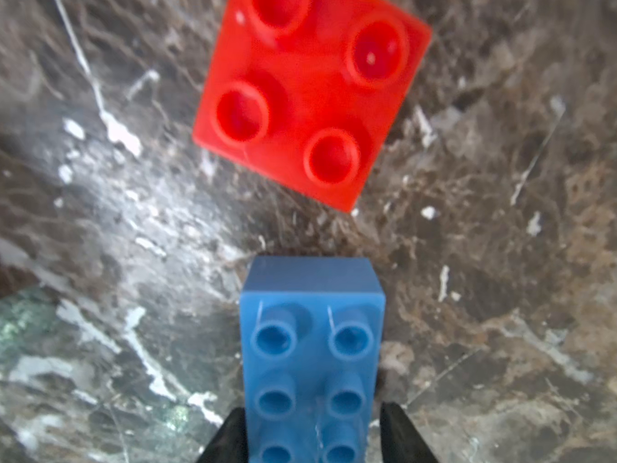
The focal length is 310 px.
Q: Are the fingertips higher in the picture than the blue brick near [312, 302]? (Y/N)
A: N
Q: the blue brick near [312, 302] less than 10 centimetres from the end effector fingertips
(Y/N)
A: Y
